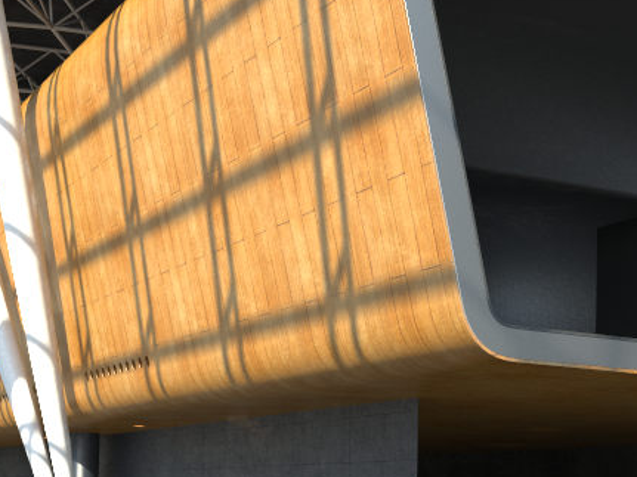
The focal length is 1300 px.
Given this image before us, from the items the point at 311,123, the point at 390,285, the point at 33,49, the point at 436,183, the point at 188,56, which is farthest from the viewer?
the point at 33,49

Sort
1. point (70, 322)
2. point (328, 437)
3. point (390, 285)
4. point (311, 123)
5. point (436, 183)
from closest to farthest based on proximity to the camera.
point (436, 183), point (390, 285), point (311, 123), point (328, 437), point (70, 322)

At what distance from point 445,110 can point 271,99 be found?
8.99 ft

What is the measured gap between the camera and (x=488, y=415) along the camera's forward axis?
57.7 ft

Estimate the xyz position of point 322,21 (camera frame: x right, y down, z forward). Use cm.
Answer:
(4, -198, 1257)

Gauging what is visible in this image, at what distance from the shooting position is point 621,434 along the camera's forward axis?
69.9ft

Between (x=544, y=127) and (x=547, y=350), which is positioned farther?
(x=544, y=127)

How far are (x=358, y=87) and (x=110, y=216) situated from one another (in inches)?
272

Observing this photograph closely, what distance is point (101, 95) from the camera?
17.8m

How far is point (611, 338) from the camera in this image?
1189 cm

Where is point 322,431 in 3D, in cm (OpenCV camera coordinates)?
(6, 254, 1708)

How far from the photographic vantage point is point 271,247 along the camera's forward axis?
14108 millimetres

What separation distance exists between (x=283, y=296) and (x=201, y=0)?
3.35 metres

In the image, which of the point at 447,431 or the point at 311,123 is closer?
the point at 311,123

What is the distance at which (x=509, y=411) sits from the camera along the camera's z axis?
16704mm

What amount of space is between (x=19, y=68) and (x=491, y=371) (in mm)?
39624

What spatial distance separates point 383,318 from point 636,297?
400 inches

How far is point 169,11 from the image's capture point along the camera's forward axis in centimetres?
1554

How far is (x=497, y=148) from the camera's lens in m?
19.0

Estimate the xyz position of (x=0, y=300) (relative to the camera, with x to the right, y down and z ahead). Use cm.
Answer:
(-544, 107, 2252)

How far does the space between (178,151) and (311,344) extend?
3482 mm

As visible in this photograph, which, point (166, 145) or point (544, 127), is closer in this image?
point (166, 145)

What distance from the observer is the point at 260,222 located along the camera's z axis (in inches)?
560
